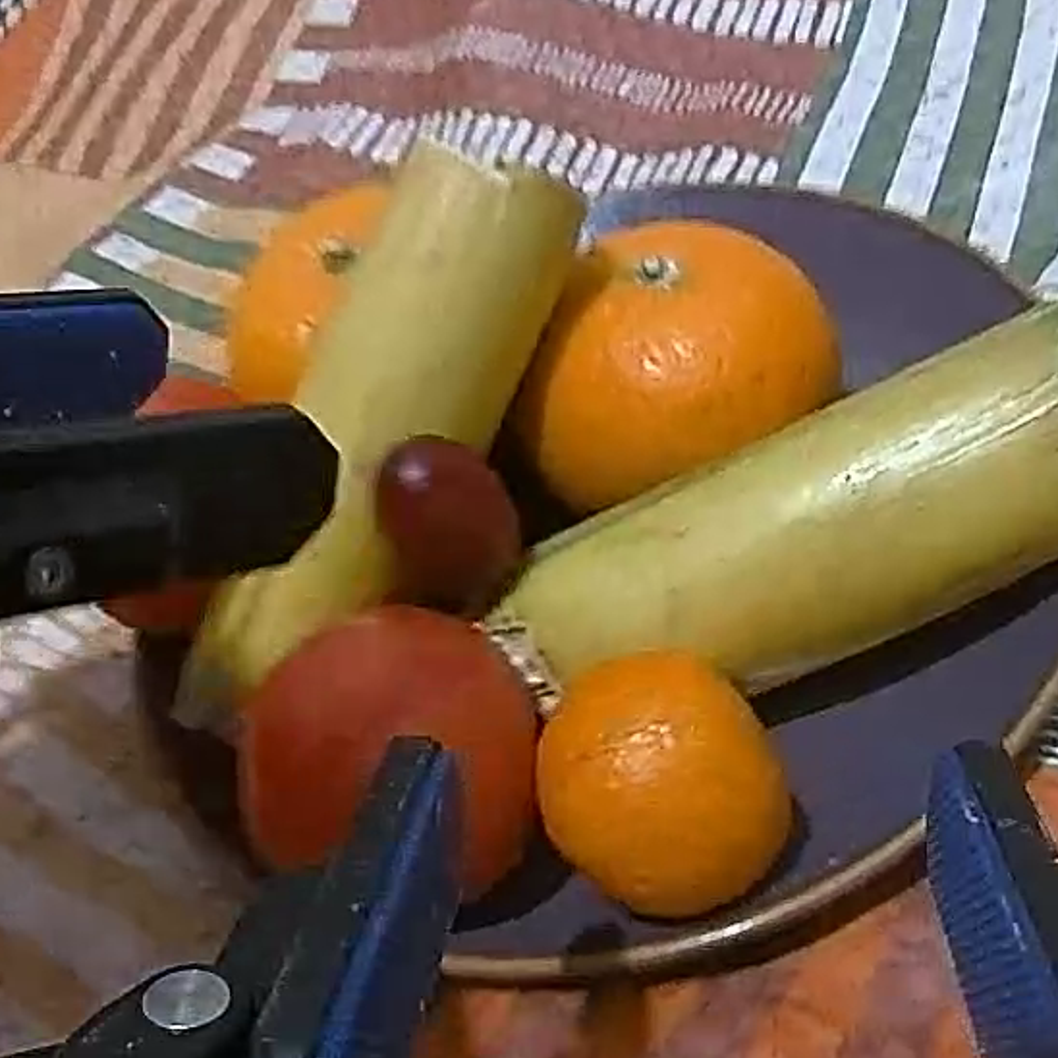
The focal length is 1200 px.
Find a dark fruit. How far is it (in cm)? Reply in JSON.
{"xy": [448, 524], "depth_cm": 17.9}
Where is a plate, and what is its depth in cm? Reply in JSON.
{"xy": [867, 724], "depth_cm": 18.2}
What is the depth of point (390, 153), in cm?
34.4
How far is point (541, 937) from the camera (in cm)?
16.3
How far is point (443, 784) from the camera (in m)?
0.114
